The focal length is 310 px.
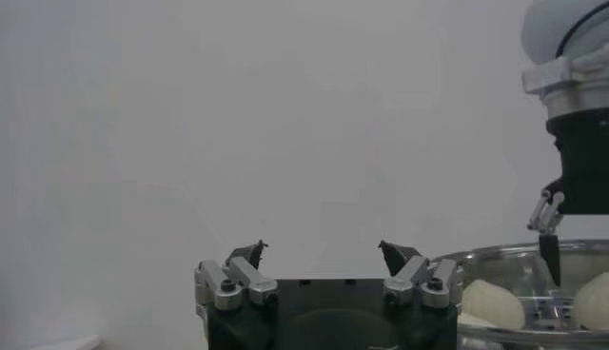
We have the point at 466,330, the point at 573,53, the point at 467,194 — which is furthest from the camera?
the point at 467,194

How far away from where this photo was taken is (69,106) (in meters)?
0.66

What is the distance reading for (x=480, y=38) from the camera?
0.64 meters

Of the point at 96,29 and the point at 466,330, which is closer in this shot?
the point at 466,330

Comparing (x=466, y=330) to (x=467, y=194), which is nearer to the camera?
(x=466, y=330)

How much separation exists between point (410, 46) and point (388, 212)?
13.59 inches

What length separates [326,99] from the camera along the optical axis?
0.65 m

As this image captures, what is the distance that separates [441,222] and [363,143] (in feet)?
0.72

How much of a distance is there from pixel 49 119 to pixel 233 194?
0.43m

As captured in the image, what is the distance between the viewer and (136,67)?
661mm

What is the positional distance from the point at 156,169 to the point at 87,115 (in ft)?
0.63

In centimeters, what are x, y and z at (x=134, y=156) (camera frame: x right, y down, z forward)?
(-36.3, -4.2, 66.0)

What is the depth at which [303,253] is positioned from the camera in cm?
64.1

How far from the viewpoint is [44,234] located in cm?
66.2

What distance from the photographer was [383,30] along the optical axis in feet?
2.12

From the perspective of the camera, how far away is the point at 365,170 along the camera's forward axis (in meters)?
0.64

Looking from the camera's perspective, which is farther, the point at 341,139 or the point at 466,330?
the point at 341,139

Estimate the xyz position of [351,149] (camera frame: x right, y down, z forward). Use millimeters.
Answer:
(93, -54, 642)

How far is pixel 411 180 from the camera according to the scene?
63.3 centimetres

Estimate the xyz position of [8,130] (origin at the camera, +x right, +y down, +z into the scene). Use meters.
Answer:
(-0.635, -0.097, 0.661)

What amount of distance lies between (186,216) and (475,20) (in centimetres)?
72.4

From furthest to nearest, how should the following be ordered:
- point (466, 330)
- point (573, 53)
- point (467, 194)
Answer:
point (467, 194)
point (573, 53)
point (466, 330)

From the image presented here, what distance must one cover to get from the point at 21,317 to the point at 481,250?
903 mm
